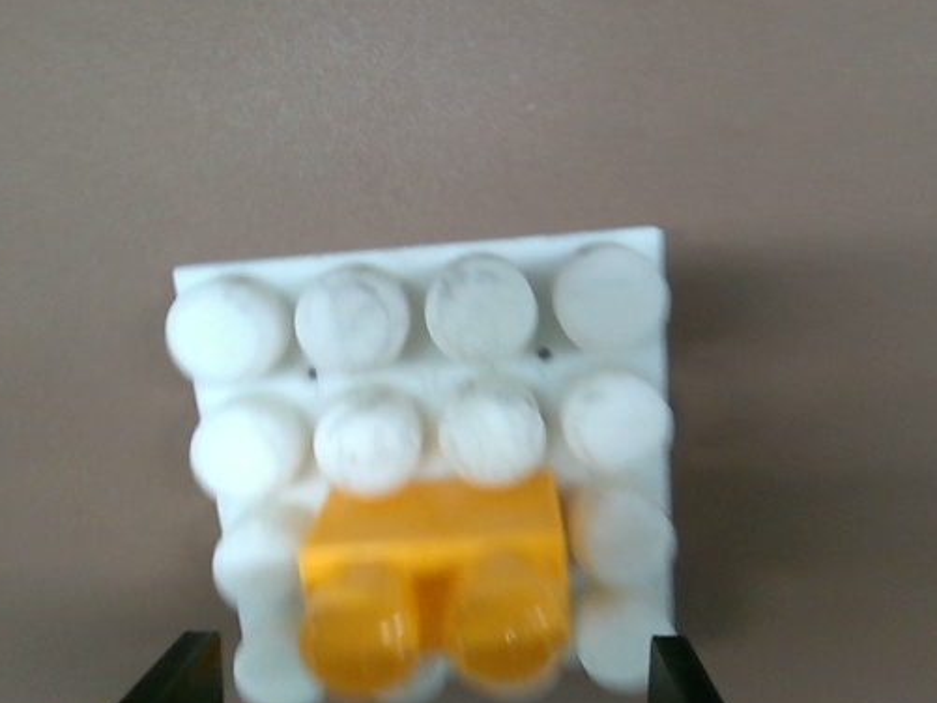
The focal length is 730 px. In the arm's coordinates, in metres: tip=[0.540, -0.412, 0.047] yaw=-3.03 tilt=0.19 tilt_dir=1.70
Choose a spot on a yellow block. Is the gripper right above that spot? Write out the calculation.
Yellow block: at (427, 565)
Where the gripper would land: (440, 635)
Offset right in the image ≈ -0.002 m
Offset up in the image ≈ 0.018 m
Image right, in the arm's axes = (cos(yaw), sin(yaw)) = (cos(-3.03), sin(-3.03)) = (-0.994, -0.111)
Image up, in the arm's axes = (-sin(yaw), cos(yaw)) = (0.111, -0.994)
Move = offset right · image right + offset up · image up = -0.002 · (-0.994, -0.111) + 0.018 · (0.111, -0.994) = (0.004, -0.018) m
New position = tip + move = (0.540, -0.412) + (0.004, -0.018) = (0.544, -0.430) m
Length of the move = √(0.004² + (-0.018)²) = 0.018 m
Lined up (within 0.02 m)? 0.018 < 0.02, so yes
